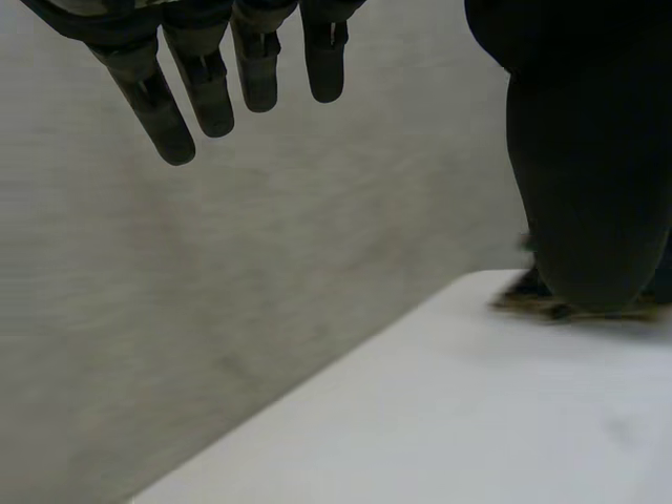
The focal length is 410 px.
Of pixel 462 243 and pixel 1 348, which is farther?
pixel 462 243

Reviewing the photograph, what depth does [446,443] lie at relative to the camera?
1.547ft

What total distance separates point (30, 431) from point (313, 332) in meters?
0.45

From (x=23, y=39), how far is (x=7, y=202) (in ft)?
0.76

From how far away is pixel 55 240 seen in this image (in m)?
0.59

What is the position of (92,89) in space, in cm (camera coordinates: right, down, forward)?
(-37.1, -25.2, 62.0)

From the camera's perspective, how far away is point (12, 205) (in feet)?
1.85

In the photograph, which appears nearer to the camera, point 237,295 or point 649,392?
point 649,392

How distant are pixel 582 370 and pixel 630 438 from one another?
0.13 meters

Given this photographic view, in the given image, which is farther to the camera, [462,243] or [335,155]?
[462,243]

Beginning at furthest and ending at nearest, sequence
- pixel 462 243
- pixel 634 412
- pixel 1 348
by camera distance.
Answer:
pixel 462 243 > pixel 1 348 > pixel 634 412

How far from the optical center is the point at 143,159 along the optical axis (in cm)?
65.4

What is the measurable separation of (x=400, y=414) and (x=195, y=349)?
13.74 inches

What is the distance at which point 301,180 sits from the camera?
2.629ft

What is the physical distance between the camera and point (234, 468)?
58.8 cm

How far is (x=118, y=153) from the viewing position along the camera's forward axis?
0.64m

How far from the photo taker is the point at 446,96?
102.0cm

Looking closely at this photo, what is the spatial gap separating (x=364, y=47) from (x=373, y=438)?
2.560ft

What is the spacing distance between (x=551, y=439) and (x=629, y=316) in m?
0.27

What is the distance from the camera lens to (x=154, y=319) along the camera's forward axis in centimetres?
65.3

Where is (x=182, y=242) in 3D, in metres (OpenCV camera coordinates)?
(-0.256, -0.022, 0.680)

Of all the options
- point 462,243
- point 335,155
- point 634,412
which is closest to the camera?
point 634,412

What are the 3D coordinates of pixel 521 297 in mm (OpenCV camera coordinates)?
(314, 72, 700)
